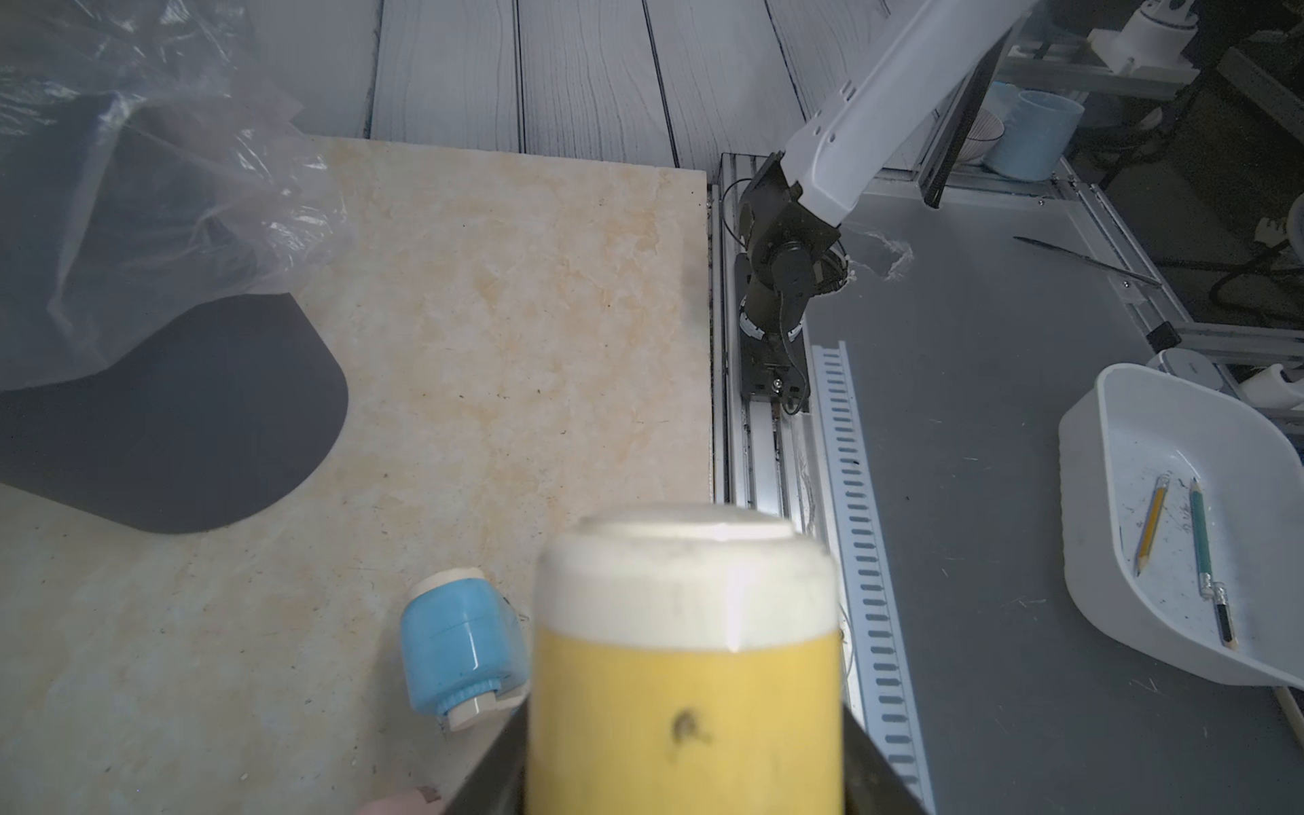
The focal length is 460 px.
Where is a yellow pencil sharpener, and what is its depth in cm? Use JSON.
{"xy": [684, 670], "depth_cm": 5.5}
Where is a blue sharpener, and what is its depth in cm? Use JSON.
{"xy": [458, 638], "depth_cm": 25.8}
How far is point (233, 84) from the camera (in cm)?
22.6
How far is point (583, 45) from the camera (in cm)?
61.0
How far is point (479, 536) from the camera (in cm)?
36.8
